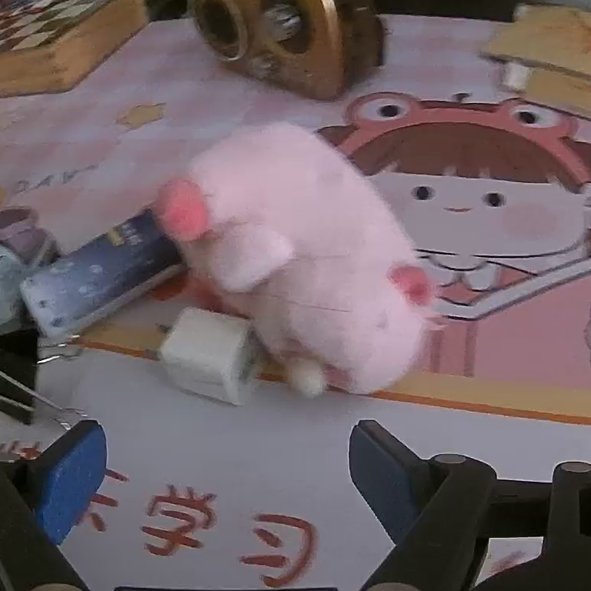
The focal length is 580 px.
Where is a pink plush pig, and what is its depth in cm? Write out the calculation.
Position in the image: (298, 243)
Opposite edges: (211, 147), (407, 371)
Size in pixels = sqrt((407 - 211)**2 + (371 - 147)**2) = 298 px
True size ~ 10.1 cm
Distance = focal length * true size / size in pixels = 580 * 10.1 / 298 = 19.7 cm
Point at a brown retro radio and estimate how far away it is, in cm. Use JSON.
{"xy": [289, 17], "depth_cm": 32.1}
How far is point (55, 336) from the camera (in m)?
0.244
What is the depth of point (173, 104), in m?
0.396
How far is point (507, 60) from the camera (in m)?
0.345
